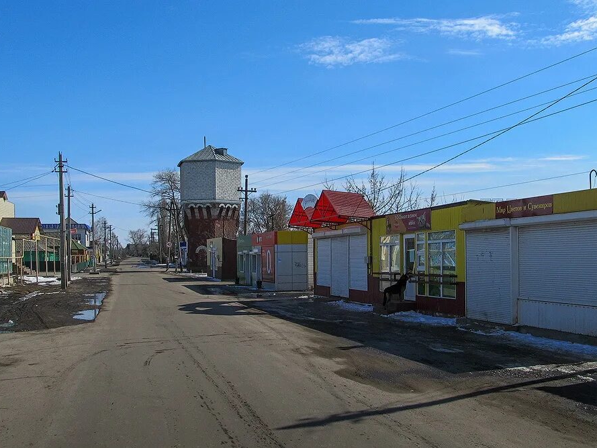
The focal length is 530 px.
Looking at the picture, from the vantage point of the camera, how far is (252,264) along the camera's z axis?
125 feet

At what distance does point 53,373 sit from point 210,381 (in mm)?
3013

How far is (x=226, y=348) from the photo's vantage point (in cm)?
1144

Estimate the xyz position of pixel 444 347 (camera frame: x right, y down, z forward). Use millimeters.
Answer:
(3192, 2695, 11593)

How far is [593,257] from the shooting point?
39.9 ft

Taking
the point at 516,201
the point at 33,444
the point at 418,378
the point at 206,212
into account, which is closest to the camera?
the point at 33,444

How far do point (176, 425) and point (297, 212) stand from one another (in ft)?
73.3

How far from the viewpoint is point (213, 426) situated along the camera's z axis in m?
6.06

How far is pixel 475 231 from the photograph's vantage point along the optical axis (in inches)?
629

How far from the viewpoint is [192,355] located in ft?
34.9

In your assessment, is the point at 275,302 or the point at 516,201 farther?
the point at 275,302

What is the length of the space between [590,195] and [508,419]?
24.8 ft

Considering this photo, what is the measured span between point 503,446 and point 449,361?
4589 millimetres

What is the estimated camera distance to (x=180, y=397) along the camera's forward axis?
739 centimetres

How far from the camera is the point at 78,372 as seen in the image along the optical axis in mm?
9247

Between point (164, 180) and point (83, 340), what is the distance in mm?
68812

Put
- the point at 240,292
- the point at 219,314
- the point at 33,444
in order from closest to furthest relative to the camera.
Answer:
the point at 33,444, the point at 219,314, the point at 240,292

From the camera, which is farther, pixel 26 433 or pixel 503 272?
pixel 503 272

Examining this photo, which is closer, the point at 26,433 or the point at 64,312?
the point at 26,433

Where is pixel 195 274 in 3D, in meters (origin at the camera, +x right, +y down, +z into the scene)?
(-12.42, 6.09, 64.04)

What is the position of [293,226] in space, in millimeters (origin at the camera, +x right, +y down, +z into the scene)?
(-257, 111, 28874)

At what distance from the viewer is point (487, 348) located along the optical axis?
11.3 meters

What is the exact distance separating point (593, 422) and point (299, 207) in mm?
22161
